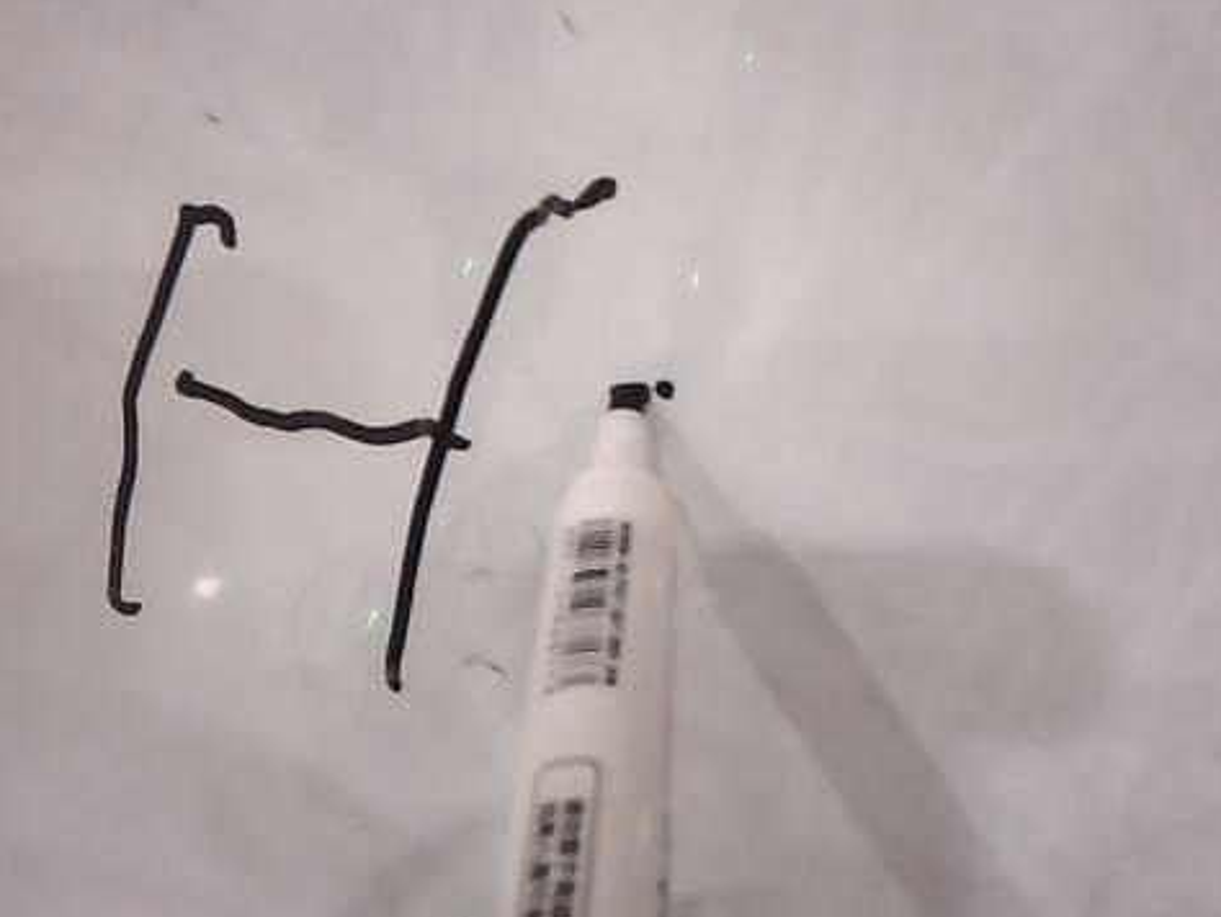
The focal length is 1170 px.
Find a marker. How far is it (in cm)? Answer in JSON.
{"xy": [586, 861], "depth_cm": 10.1}
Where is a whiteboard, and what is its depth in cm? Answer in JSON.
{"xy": [1036, 243], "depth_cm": 13.8}
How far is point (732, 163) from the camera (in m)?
0.15
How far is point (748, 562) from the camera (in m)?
0.16
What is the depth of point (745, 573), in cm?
16.4
